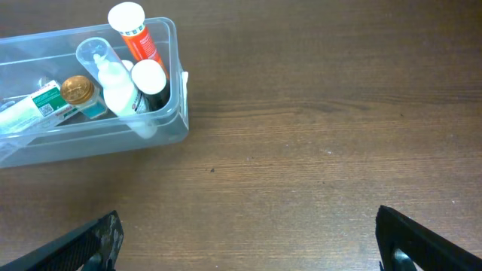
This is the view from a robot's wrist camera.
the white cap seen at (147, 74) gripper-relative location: left: 9.1 cm, then up: 2.5 cm, then forward: 17.3 cm
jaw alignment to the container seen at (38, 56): left: 27.0 cm, then up: 3.3 cm
